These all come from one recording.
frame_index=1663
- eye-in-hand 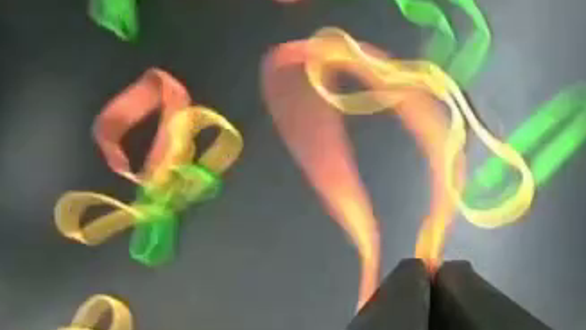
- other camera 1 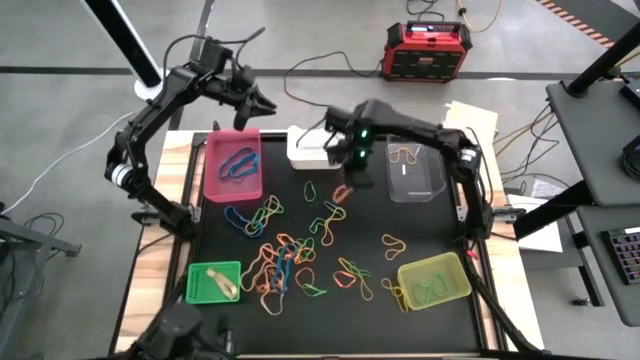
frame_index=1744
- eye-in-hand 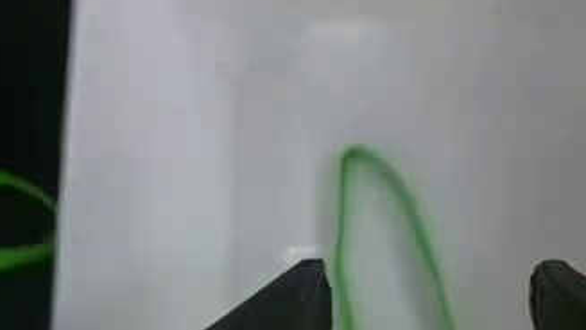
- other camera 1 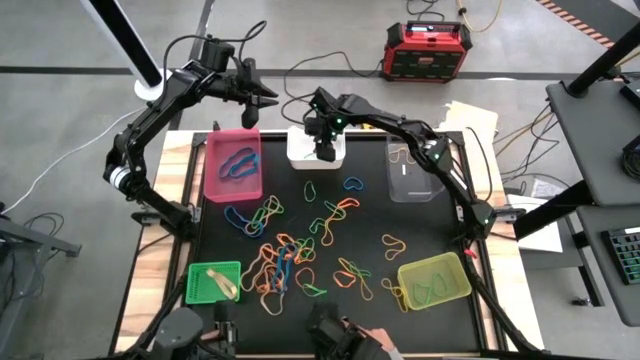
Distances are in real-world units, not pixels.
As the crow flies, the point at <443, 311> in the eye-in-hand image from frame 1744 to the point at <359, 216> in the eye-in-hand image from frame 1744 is 37 mm.
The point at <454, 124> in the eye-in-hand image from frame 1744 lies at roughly 172 mm from the camera.
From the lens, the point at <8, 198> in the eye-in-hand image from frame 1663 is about 442 mm away.
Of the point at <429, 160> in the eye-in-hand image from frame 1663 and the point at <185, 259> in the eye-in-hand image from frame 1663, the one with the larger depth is the point at <185, 259> in the eye-in-hand image from frame 1663.
